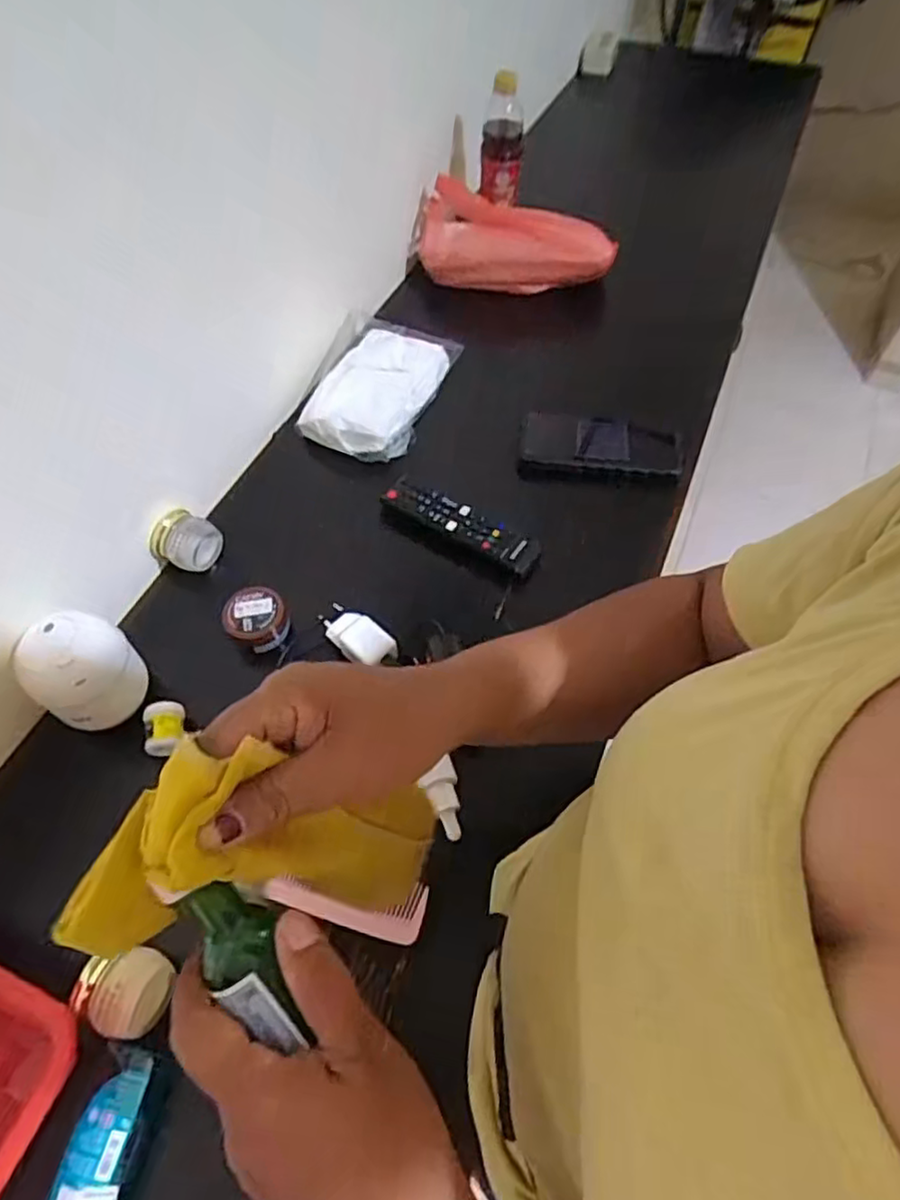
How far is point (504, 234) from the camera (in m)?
0.859
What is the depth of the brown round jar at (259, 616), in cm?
60.2
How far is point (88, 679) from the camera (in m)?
0.484
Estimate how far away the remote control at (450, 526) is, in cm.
65.4
